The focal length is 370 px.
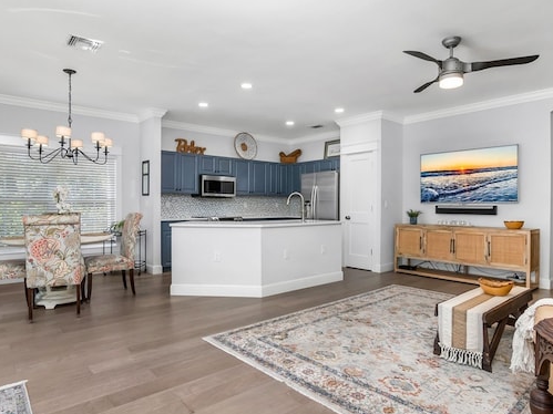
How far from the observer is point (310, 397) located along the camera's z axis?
2147mm

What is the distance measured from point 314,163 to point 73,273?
5188 mm

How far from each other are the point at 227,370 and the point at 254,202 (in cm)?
573

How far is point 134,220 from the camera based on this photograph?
4.59m

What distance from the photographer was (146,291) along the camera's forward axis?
4.74 metres

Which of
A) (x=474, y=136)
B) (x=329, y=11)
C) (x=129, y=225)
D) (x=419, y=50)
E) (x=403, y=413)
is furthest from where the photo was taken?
(x=474, y=136)

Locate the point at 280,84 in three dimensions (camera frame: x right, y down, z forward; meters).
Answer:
(0.06, -1.55, 4.66)

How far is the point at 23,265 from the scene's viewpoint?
391 cm

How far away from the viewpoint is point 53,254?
11.9 ft

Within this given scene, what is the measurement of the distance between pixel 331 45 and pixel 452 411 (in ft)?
10.1

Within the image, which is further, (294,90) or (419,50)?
(294,90)

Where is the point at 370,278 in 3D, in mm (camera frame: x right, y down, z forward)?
(1431, 1085, 5600)

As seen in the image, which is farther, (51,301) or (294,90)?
(294,90)

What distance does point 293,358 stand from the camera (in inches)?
106

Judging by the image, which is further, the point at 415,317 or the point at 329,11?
the point at 415,317

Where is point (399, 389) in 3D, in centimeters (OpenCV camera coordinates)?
(75, 111, 225)

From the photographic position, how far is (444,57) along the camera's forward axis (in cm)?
374

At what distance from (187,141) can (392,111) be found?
3.75 m

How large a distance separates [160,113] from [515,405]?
224 inches

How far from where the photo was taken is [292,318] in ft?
11.8

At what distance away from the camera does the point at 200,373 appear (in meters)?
2.46

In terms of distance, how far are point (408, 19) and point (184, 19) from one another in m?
1.82

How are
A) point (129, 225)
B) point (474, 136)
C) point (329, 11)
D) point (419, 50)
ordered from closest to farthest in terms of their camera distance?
1. point (329, 11)
2. point (419, 50)
3. point (129, 225)
4. point (474, 136)
